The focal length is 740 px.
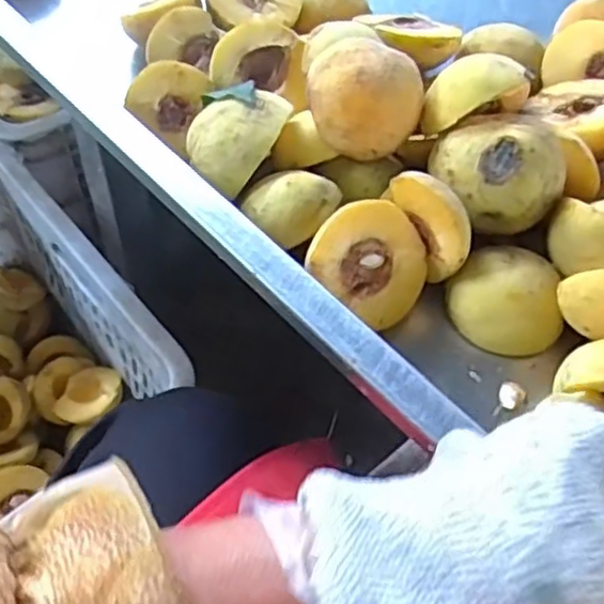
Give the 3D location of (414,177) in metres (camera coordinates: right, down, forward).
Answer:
(0.060, -0.067, 0.397)

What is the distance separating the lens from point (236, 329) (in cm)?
84.0

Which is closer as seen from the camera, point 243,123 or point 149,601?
point 149,601

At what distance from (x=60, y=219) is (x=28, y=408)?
0.713ft

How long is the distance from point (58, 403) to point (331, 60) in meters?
0.456

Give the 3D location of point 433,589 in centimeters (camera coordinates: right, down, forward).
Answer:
(3.3, 7.2, 19.3)

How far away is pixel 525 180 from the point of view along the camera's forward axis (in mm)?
402

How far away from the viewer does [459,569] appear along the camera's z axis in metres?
0.193

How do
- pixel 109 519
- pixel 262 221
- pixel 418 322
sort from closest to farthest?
pixel 109 519, pixel 262 221, pixel 418 322

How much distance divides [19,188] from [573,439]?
54.7cm

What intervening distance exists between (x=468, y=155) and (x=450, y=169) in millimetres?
13

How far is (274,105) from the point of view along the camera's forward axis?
0.420 m

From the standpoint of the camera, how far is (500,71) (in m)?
0.408

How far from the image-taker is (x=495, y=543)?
192mm

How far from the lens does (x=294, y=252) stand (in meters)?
0.400

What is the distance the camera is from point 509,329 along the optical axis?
0.408 metres

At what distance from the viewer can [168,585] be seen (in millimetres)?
198

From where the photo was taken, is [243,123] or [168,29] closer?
[243,123]

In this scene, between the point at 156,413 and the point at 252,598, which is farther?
the point at 156,413

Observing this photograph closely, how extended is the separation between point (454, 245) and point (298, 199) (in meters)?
0.087

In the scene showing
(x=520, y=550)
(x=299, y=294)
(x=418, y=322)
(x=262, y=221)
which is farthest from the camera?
(x=418, y=322)

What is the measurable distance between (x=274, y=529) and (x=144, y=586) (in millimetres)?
38

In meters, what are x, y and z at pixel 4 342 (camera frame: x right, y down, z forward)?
(-0.310, 0.042, 0.756)
